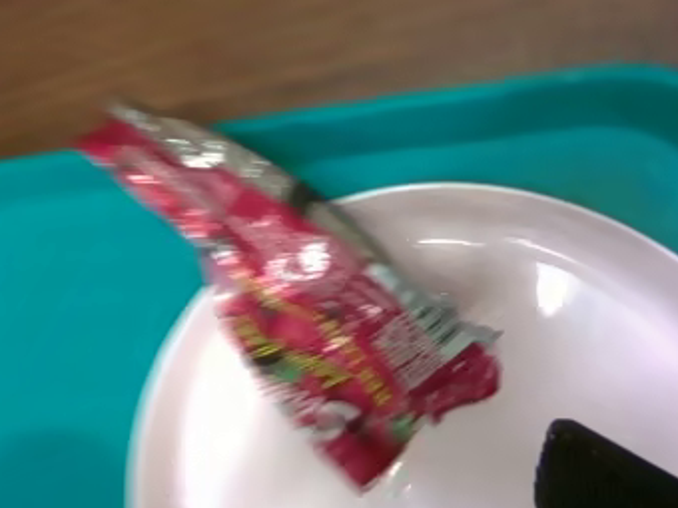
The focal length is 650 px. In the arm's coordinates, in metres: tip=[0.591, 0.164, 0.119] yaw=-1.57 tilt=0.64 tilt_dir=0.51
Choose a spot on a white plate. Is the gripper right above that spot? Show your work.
White plate: at (637, 355)
Where the gripper would land: (357, 377)
Error right in the picture ≈ 0.073 m
Error up in the picture ≈ 0.007 m
Picture right, in the arm's axes = (cos(yaw), sin(yaw)) = (cos(-1.57), sin(-1.57)) = (0.001, -1.000)
Picture up, in the arm's axes = (-sin(yaw), cos(yaw)) = (1.000, 0.001)
Move = error right × picture right + error up × picture up = 0.073 × (0.001, -1.000) + 0.007 × (1.000, 0.001) = (0.007, -0.073) m
New position = tip + move = (0.591, 0.164) + (0.007, -0.073) = (0.598, 0.091) m
Distance to move = √(0.007² + (-0.073)²) = 0.073 m
Lined up (within 0.02 m)? 0.073 ≥ 0.02, so no
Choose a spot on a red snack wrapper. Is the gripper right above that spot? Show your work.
Red snack wrapper: at (361, 349)
Where the gripper would land: (357, 377)
Error right in the picture ≈ 0.002 m
Error up in the picture ≈ 0.008 m
Picture right, in the arm's axes = (cos(yaw), sin(yaw)) = (cos(-1.57), sin(-1.57)) = (0.001, -1.000)
Picture up, in the arm's axes = (-sin(yaw), cos(yaw)) = (1.000, 0.001)
Move = error right × picture right + error up × picture up = 0.002 × (0.001, -1.000) + 0.008 × (1.000, 0.001) = (0.008, -0.002) m
New position = tip + move = (0.591, 0.164) + (0.008, -0.002) = (0.599, 0.162) m
Distance to move = √(0.008² + (-0.002)²) = 0.008 m
Lined up (within 0.02 m)? 0.008 < 0.02, so yes
